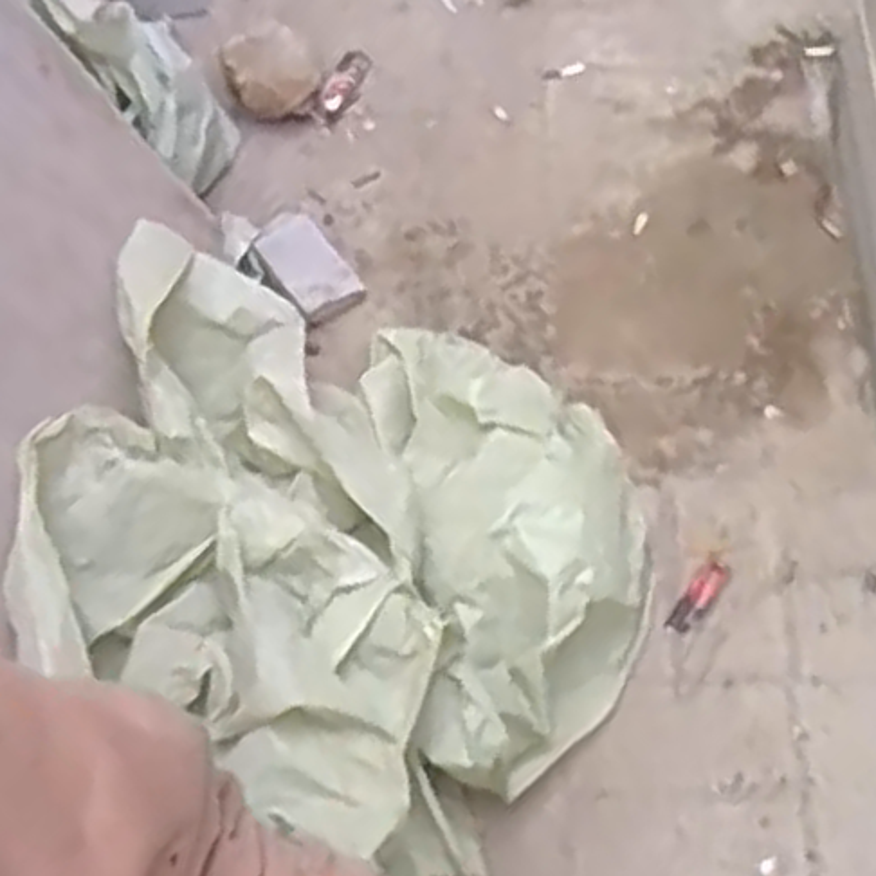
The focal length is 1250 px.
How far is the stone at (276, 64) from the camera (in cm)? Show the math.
Opposite edges: (251, 27), (294, 113)
Real span ≈ 11.0 cm
Span in pixels = √((294 - 251)² + (113 - 27)²) = 96 px
Depth = focal length × real span / span in pixels = 1250 × 11.0 / 96 = 143.2 cm
